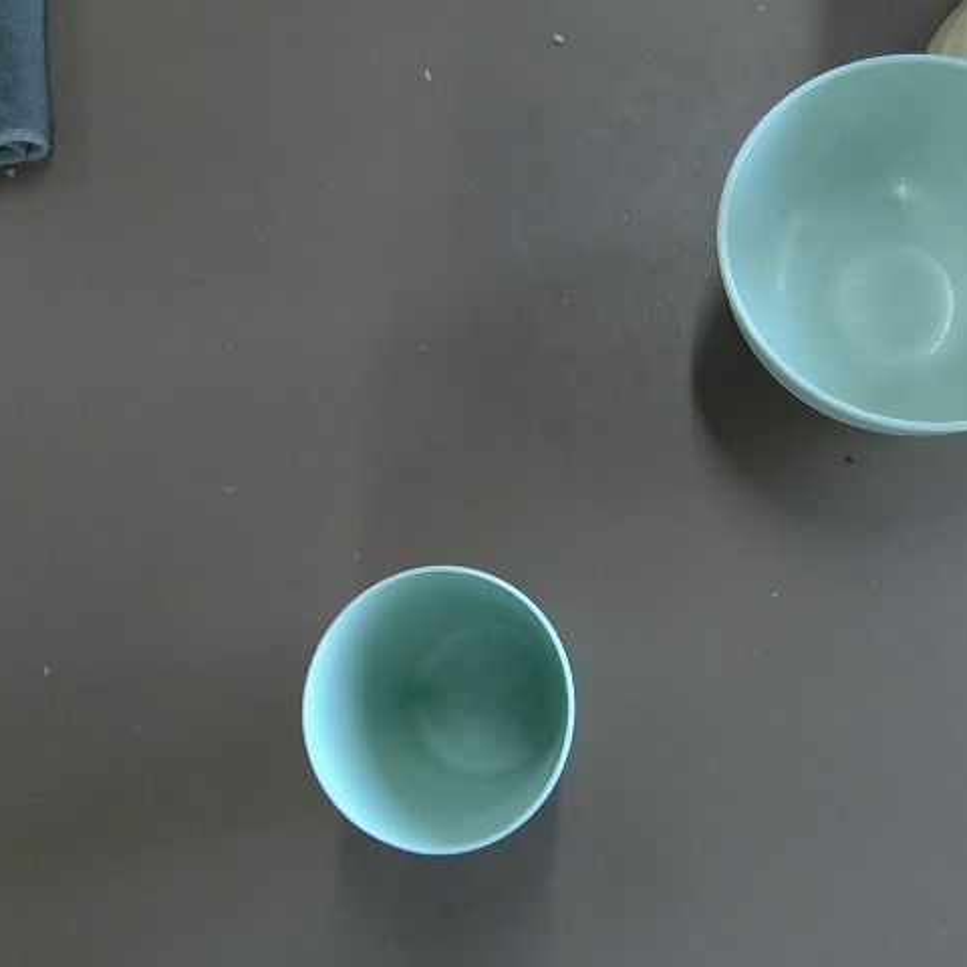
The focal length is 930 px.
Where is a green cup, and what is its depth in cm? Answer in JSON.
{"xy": [436, 710], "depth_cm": 33.6}
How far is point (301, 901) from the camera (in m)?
0.328
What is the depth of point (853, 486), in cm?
34.8
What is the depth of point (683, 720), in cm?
33.4
